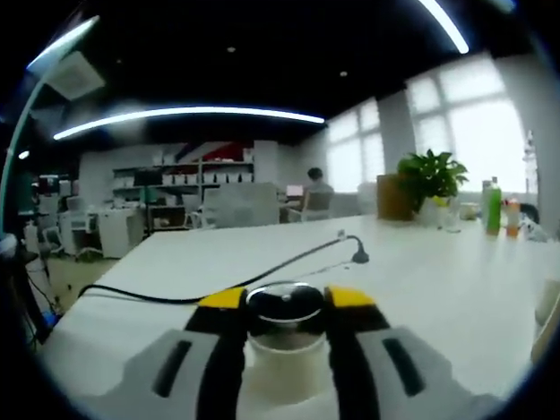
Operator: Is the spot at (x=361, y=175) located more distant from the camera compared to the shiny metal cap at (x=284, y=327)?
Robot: yes
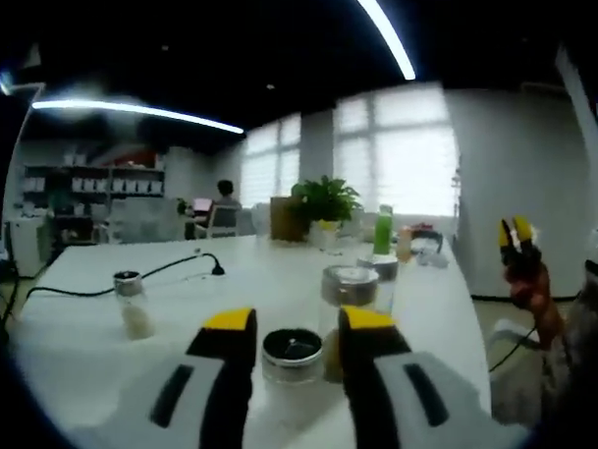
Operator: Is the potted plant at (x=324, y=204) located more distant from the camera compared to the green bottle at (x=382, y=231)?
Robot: yes
